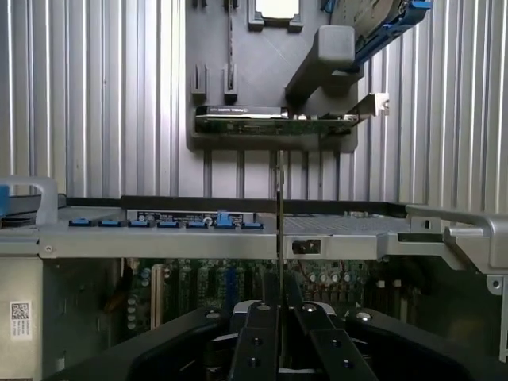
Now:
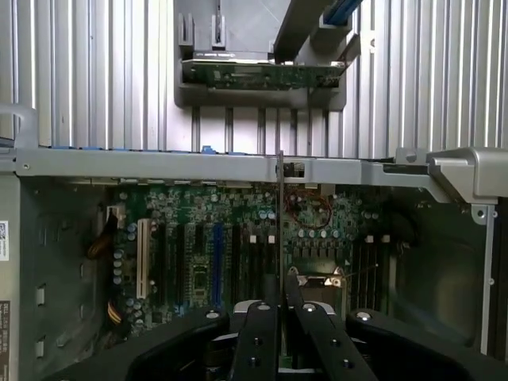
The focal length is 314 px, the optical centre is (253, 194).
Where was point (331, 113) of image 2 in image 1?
[342, 155]
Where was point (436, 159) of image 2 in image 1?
[451, 228]
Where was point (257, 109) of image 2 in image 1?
[269, 152]
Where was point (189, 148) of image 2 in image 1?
[201, 190]
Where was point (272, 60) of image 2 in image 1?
[285, 114]
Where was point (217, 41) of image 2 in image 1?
[230, 88]
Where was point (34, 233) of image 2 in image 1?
[55, 305]
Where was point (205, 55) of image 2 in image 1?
[219, 111]
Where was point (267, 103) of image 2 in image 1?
[279, 146]
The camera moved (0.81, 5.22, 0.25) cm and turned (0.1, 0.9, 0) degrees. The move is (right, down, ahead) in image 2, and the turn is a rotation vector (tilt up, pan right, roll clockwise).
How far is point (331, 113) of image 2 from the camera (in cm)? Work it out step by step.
Match in image 1: (342, 155)
Lens distortion: small
With the camera's turn undone = (342, 155) rotated by (-0.1, -0.9, 0) degrees = (337, 156)
Disparity in y = 156 - 113 = 43 px
Pixels from centre = 156 - 194 = -38 px
Depth = (focal length · move down - pixels from centre · move ahead) / disparity = (314 · 5.22 - (-38) · 0.25) / 43 = (1639.08 - (-9.5)) / 43 = 1648.58 / 43 = 38.3 cm
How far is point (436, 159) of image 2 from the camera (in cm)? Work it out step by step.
Match in image 1: (451, 228)
Lens distortion: small
With the camera's turn undone = (451, 228) rotated by (-0.1, -0.9, 0) degrees = (444, 228)
Disparity in y = 228 - 159 = 69 px
Pixels from centre = 228 - 194 = 34 px
Depth = (focal length · move down - pixels from centre · move ahead) / disparity = (314 · 5.22 - 34 · 0.25) / 69 = (1639.08 - 8.5) / 69 = 1630.58 / 69 = 23.6 cm
